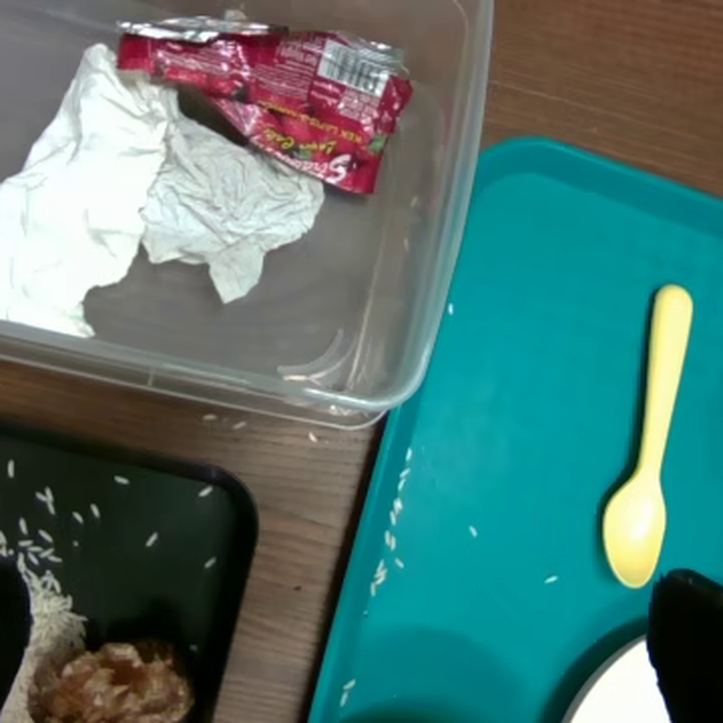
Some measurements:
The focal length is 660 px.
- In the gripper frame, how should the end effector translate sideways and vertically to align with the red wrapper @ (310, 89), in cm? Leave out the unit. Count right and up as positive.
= [-1.5, 5.3]
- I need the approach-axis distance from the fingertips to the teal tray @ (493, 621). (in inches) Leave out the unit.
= 6.4
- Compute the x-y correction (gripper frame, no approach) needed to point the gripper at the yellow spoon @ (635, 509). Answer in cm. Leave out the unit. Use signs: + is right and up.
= [15.0, -13.9]
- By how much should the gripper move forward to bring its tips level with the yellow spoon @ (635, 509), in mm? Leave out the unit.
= 193
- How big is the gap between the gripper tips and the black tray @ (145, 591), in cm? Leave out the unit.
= 23.7
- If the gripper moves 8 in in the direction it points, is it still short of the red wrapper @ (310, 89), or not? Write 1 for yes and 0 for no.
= 1
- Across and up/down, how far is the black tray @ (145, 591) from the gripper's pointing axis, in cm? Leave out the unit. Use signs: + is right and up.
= [-9.0, -15.6]
